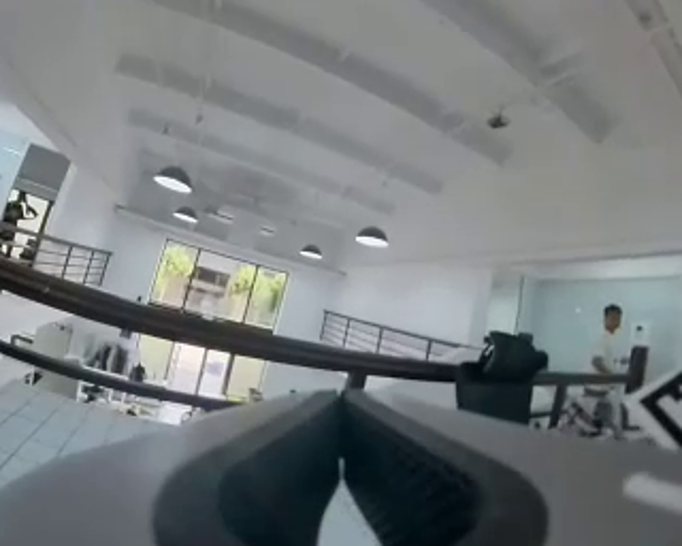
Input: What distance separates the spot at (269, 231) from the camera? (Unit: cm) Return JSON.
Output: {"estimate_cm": 659.7}
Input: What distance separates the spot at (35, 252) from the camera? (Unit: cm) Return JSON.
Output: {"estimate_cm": 347.5}
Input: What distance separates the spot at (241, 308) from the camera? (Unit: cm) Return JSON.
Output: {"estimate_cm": 637.9}
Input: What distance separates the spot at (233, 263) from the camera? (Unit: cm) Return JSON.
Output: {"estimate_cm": 640.7}
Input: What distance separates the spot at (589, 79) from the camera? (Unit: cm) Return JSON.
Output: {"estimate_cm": 237.3}
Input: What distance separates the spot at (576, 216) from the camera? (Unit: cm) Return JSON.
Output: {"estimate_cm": 332.3}
